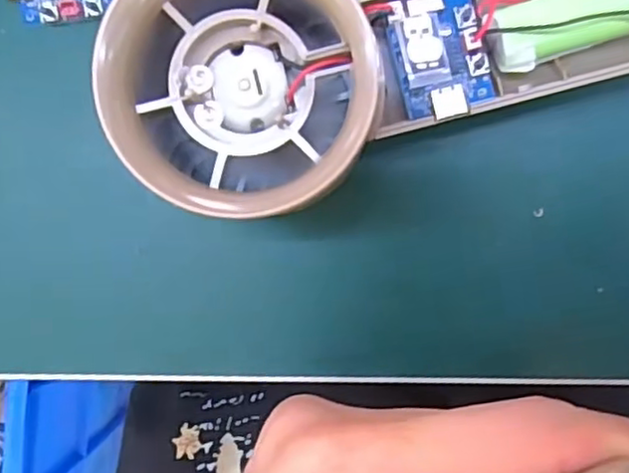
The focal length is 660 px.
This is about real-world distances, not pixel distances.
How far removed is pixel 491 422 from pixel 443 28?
9.4cm

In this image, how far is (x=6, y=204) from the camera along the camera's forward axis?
7.85 inches

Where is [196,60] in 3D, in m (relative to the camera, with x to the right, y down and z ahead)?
(-0.025, -0.039, 0.148)

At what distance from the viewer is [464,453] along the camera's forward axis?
0.413 feet

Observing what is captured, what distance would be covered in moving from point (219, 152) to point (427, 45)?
53 millimetres

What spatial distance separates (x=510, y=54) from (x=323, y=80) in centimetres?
4.7

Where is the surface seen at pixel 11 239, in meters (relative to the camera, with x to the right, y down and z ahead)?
(-0.088, 0.001, 0.201)

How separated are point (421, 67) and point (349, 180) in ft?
0.169

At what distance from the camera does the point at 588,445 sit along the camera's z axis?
0.409 ft

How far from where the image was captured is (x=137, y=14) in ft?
0.455

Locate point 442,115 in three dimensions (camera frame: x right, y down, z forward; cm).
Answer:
(3.2, -3.0, 15.8)

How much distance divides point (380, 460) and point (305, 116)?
73 mm

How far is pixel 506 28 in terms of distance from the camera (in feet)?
0.495

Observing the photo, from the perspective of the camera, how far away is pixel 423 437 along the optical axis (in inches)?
5.00

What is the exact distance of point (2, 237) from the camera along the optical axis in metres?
0.200

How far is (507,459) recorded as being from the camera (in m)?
0.125

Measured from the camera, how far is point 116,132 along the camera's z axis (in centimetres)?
14.0
